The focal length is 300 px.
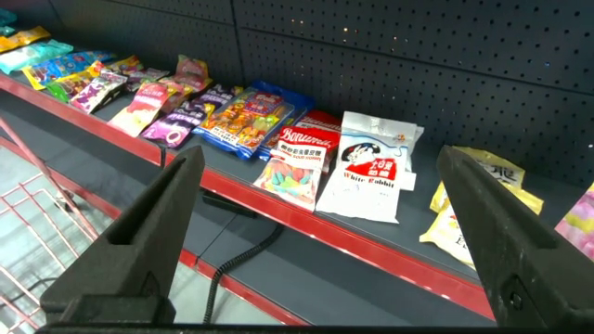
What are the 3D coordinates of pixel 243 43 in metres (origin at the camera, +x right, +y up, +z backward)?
(-0.132, 0.309, -0.744)

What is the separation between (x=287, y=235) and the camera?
0.954 metres

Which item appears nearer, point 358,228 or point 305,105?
point 358,228

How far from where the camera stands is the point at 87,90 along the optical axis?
0.798 m

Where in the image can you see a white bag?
(372, 167)

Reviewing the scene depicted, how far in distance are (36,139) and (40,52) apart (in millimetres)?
542

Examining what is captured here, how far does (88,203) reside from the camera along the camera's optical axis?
1.204 meters

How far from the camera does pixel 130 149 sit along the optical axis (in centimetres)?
70.8

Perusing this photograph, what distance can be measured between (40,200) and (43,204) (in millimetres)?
28

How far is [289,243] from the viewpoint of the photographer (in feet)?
3.067

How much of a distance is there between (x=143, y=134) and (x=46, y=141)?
3.201 feet

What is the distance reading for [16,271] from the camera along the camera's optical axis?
40.04 inches

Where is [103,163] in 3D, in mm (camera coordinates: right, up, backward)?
(-775, 20, -1206)

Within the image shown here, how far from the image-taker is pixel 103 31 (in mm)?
996

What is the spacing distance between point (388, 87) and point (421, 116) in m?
0.094

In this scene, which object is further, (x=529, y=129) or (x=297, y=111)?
(x=297, y=111)

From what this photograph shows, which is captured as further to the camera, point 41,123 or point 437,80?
point 41,123

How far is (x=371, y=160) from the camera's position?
1.806 feet
